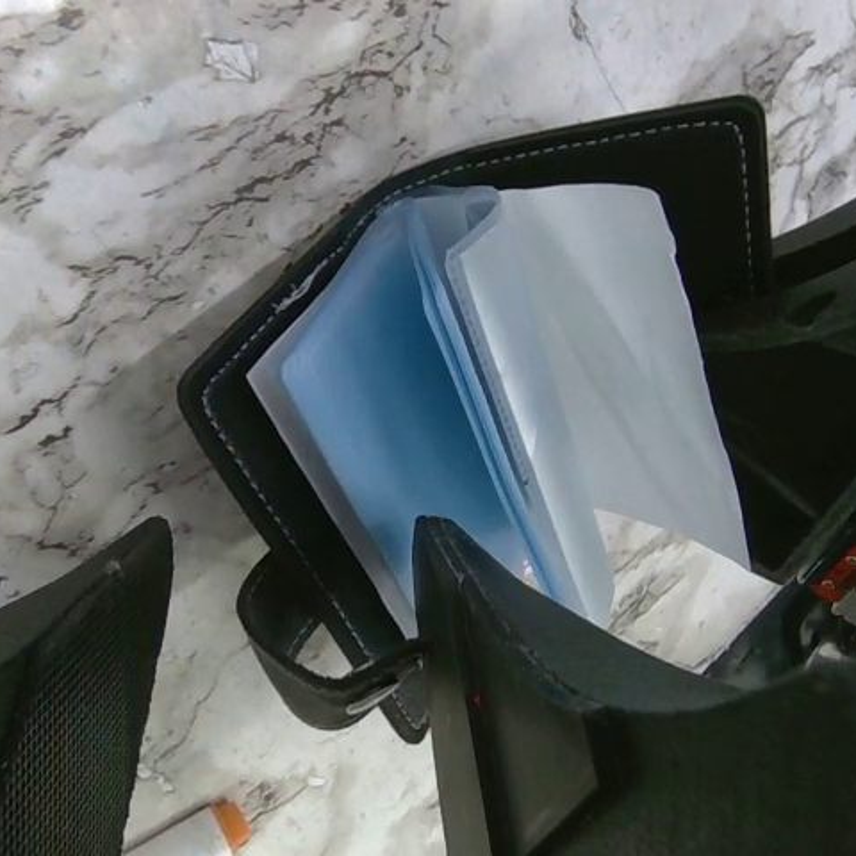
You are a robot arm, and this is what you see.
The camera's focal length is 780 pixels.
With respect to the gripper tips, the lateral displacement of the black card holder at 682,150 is 72 millimetres right.
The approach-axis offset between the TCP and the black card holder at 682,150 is 48 millimetres.
